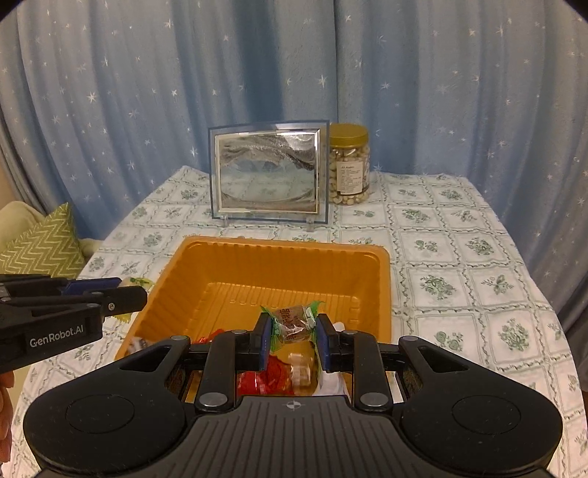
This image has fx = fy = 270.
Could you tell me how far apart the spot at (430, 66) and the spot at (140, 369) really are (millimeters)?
approximately 686 mm
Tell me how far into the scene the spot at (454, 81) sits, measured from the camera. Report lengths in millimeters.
approximately 444 mm
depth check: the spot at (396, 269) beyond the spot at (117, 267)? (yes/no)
no
